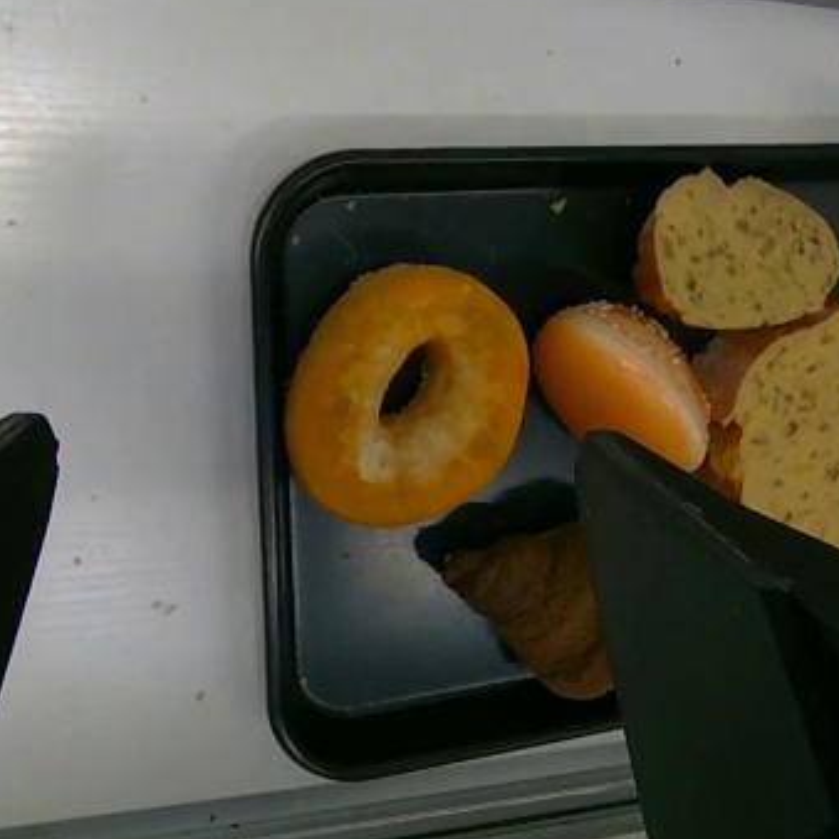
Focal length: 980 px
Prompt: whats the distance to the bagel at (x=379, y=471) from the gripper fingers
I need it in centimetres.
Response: Roughly 19.6cm.

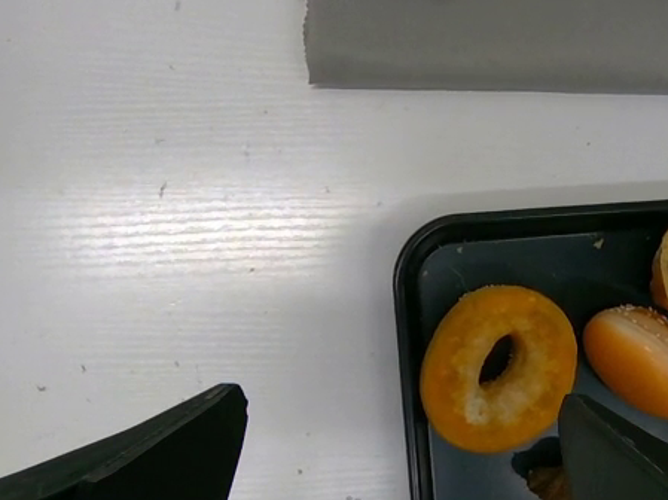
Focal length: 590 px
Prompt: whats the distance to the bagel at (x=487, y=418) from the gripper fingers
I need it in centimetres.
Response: Roughly 18.3cm.

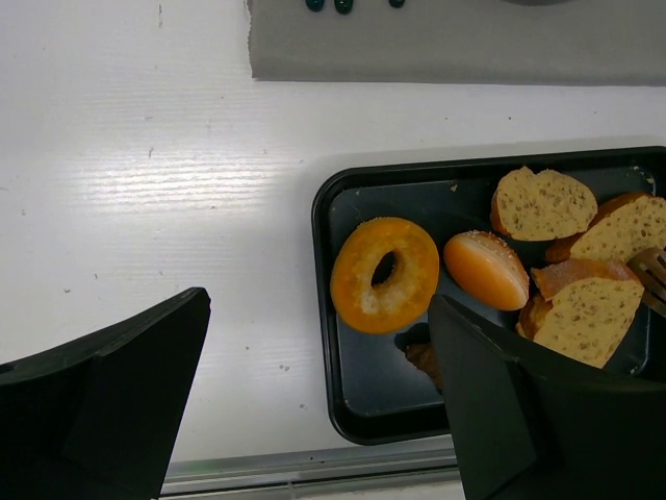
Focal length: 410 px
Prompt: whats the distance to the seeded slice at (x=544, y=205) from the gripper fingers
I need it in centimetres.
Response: Roughly 26.9cm.

